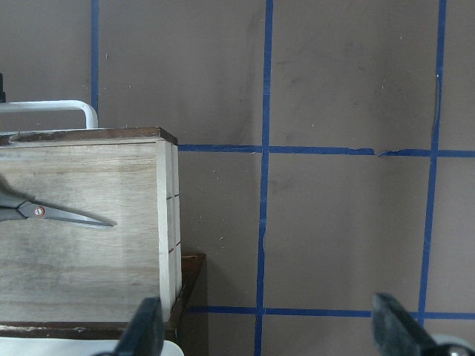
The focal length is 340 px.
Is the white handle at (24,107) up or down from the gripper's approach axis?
Up

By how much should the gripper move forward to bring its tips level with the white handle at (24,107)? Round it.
Around 8 inches

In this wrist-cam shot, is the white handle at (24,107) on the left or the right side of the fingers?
Left

